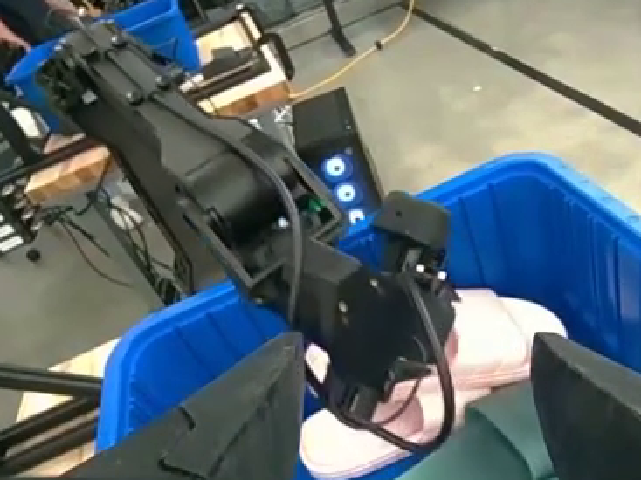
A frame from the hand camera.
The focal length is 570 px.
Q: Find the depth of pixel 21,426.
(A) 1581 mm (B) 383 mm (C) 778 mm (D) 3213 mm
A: C
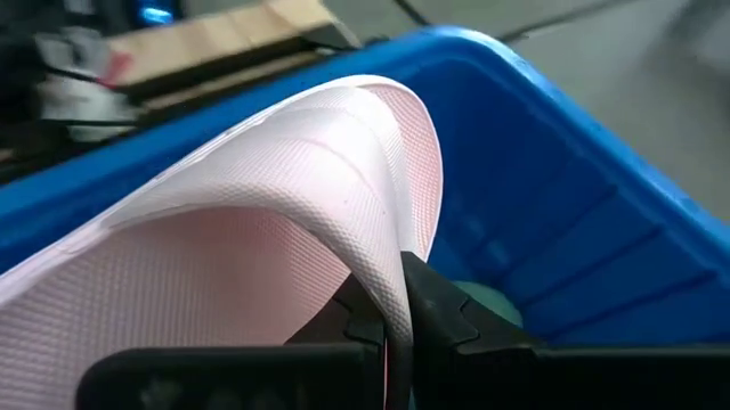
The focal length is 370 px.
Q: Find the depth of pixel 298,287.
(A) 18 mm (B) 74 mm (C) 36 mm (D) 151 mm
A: D
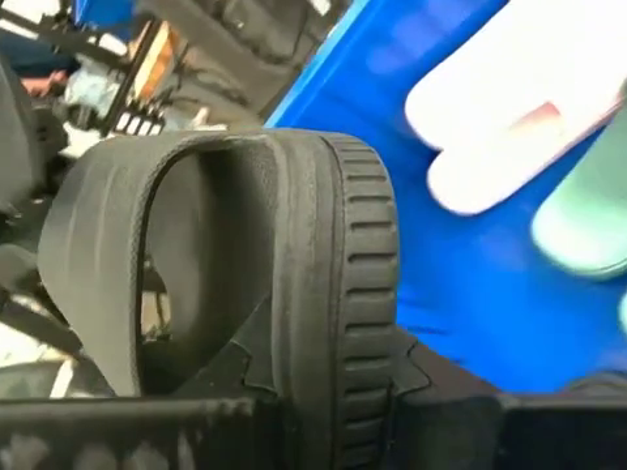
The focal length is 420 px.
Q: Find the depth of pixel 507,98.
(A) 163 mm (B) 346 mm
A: B
